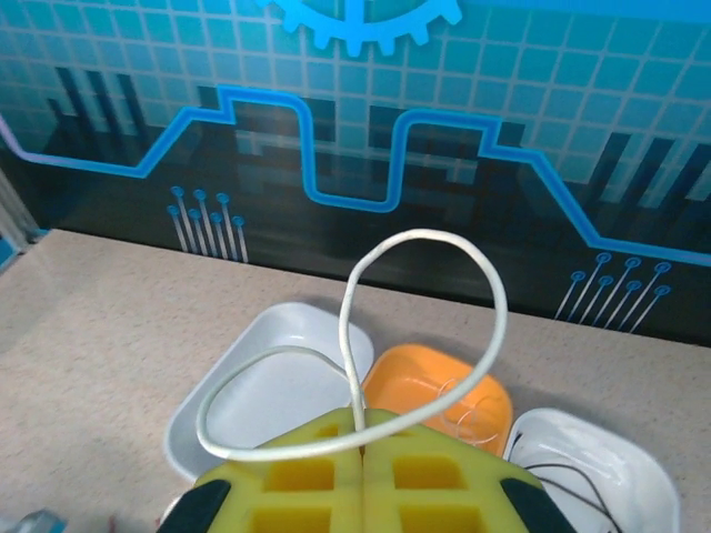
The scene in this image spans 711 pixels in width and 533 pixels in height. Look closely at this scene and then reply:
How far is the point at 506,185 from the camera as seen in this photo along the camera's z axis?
53.0 centimetres

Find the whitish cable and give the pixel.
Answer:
(489, 322)

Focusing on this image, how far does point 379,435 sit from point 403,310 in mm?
592

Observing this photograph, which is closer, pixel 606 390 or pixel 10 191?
pixel 606 390

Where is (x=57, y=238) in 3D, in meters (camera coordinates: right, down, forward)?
(-0.525, -0.057, 0.754)

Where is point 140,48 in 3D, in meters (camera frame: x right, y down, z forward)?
(-0.256, -0.264, 0.510)

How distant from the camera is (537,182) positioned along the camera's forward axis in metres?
0.518

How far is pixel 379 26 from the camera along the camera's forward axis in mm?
439

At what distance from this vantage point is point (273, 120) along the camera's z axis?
1.762 ft

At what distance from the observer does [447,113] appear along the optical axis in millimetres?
485

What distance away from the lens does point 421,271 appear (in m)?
0.658

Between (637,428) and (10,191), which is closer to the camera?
(637,428)

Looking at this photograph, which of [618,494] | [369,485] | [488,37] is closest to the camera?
[369,485]

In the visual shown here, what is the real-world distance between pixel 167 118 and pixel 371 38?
0.962 ft

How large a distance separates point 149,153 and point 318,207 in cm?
25.3

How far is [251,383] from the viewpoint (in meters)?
0.565

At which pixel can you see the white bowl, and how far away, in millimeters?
(633, 460), 456 millimeters

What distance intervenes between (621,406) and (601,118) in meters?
0.362

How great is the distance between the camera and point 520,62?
433 millimetres
